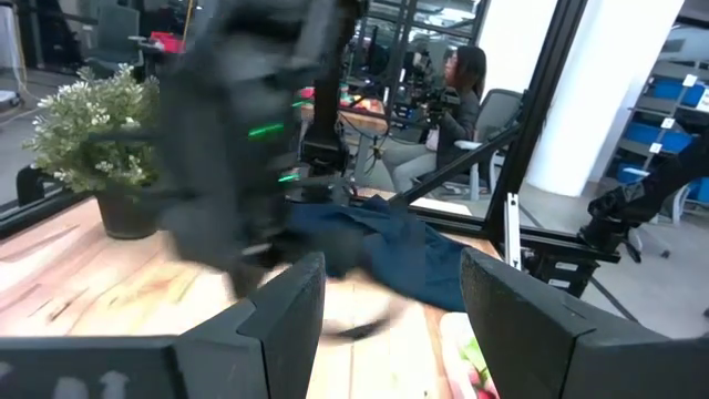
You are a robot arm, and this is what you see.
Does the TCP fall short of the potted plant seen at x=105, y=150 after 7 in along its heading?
Yes.

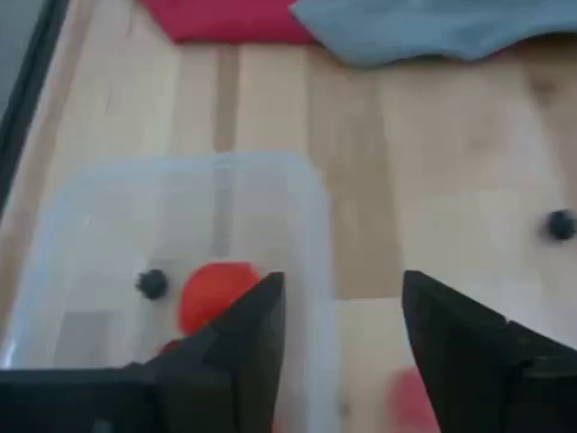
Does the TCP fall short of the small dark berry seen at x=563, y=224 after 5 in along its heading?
No.

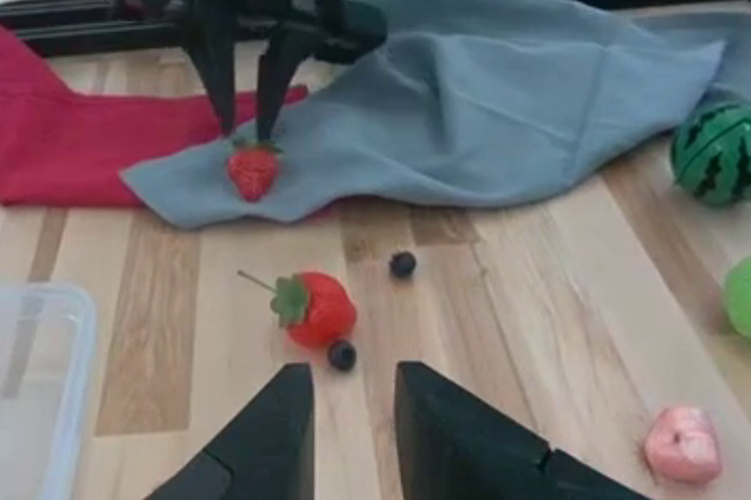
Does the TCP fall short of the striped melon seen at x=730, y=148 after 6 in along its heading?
Yes.

